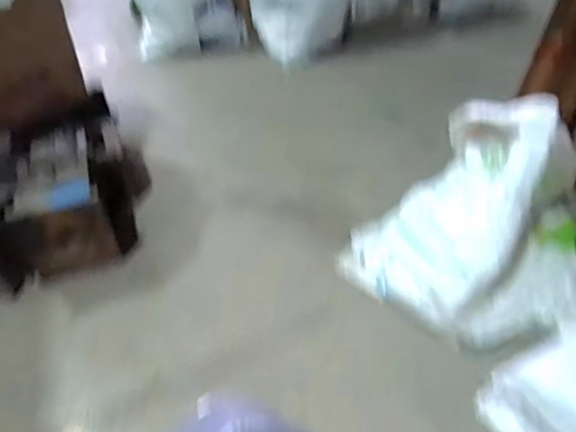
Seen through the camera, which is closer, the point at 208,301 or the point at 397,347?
the point at 397,347

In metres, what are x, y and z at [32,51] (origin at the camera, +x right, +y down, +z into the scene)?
(-0.978, -0.633, 1.902)

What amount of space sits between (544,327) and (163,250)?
1376mm

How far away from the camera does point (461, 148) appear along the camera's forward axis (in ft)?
5.808

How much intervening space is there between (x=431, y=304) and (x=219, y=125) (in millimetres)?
1443

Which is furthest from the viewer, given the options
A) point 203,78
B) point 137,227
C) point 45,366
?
point 203,78

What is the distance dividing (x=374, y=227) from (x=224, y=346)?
67.8 centimetres

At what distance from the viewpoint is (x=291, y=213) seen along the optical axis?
206.1 centimetres

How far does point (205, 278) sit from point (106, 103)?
1.196 metres

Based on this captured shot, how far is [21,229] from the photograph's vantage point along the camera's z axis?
66.22 inches

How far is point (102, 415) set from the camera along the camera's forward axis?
59.52 inches

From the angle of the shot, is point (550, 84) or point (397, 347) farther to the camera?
point (550, 84)

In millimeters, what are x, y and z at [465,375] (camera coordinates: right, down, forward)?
(527, 474, 1394)

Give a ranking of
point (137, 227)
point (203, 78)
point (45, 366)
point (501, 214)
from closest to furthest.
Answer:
point (501, 214), point (45, 366), point (137, 227), point (203, 78)

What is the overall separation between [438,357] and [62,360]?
119.2 cm

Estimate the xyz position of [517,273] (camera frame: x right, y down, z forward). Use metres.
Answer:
(0.774, 0.194, 1.577)

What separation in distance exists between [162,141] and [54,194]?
809 mm

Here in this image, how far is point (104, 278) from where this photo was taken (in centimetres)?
184.3

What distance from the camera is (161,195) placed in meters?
2.192

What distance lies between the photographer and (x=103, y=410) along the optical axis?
1.521 meters

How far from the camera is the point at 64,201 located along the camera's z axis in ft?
5.527

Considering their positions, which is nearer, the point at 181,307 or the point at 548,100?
the point at 548,100

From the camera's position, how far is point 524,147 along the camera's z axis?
4.620ft
